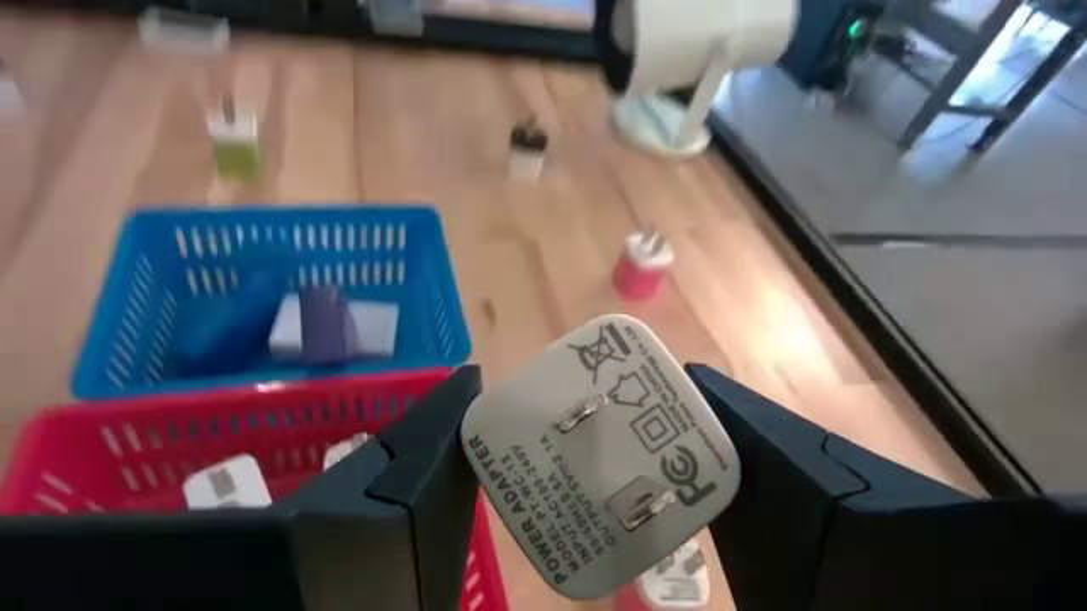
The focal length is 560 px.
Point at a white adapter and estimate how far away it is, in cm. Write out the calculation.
Pixel: (598, 450)
Endpoints: (532, 359), (668, 553)
Size in pixels = √((668 - 532)² + (553 - 359)²) = 237 px
True size ≈ 3.2 cm
Distance from the camera = focal length × true size / size in pixels = 560 × 3.2 / 237 = 7.6 cm
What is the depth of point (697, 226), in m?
0.466
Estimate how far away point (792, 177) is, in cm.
241.1
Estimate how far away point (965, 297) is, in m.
2.073
